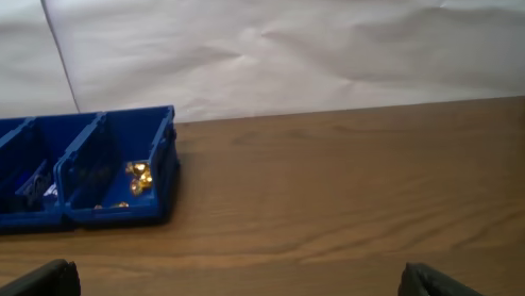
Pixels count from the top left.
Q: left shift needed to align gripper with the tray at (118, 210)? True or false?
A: True
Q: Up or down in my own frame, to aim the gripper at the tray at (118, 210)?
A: Shift down.
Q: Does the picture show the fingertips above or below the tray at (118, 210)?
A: In the picture, the fingertips are below the tray at (118, 210).
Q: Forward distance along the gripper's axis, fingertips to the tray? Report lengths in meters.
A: The tray is 0.222 meters ahead.
